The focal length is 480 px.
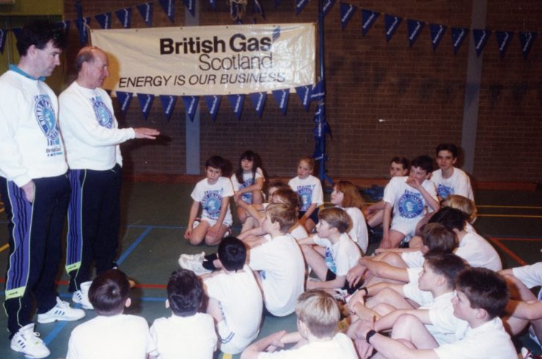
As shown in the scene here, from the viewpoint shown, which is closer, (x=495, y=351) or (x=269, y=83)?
(x=495, y=351)

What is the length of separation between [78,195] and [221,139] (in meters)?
5.91

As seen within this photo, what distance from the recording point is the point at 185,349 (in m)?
2.36

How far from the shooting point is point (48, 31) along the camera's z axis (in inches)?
114

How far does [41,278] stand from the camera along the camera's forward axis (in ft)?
11.0

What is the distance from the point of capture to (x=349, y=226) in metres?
4.29

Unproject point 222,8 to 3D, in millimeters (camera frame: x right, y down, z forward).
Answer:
(-902, -3185, 8981)

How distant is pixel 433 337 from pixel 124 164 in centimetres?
786

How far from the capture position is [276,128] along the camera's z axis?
9.29 metres

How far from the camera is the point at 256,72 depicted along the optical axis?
795 cm

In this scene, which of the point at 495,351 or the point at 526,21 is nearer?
the point at 495,351

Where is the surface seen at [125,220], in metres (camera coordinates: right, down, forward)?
(-1.93, 0.55, 6.34)

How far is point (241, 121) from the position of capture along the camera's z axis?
9318mm

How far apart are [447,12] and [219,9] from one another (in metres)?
4.14

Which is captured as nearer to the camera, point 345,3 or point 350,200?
point 350,200

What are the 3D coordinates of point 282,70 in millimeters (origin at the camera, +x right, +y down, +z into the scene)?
(177, -1775, 7888)

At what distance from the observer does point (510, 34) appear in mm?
8352

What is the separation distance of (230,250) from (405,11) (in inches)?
291

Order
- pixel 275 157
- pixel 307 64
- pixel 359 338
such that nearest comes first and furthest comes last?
pixel 359 338
pixel 307 64
pixel 275 157

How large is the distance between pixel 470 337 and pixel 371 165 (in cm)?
721

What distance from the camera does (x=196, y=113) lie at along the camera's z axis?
9320 millimetres

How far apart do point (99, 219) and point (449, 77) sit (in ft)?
24.1

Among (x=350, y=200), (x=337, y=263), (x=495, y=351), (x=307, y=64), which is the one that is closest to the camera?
(x=495, y=351)
